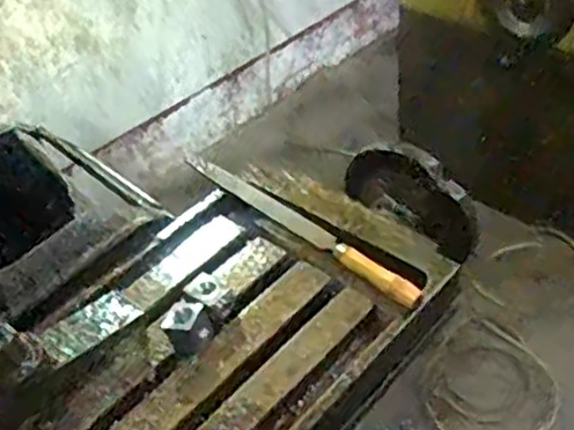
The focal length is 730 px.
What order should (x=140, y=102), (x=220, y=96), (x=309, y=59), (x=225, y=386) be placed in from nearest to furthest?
(x=225, y=386) → (x=140, y=102) → (x=220, y=96) → (x=309, y=59)

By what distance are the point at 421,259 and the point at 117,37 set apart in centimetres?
144.2

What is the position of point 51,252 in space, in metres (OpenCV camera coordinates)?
(-0.198, 0.032, 0.621)

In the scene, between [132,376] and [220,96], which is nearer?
[132,376]

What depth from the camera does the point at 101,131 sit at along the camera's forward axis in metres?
1.964

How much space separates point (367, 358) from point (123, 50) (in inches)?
59.68

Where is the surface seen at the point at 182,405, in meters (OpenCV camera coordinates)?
(-0.077, 0.140, 0.534)

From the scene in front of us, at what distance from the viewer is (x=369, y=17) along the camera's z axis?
2.613m

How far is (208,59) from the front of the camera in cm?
212.5

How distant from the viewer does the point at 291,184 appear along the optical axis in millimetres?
698

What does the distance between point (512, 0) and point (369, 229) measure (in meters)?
0.698

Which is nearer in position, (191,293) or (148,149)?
(191,293)

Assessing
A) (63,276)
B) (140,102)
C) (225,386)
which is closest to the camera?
(225,386)

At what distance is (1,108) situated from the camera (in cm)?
172.5

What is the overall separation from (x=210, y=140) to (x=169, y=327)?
1697 millimetres

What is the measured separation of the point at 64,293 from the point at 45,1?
125.5 cm

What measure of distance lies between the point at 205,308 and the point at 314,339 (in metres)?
0.087

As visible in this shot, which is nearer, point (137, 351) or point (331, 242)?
point (137, 351)

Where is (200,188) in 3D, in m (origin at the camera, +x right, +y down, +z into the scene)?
(-0.259, -0.077, 2.209)

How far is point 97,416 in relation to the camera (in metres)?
0.524

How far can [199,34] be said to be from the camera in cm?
205.6

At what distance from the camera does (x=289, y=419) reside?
20.92 inches

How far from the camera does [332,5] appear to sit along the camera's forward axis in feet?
7.940
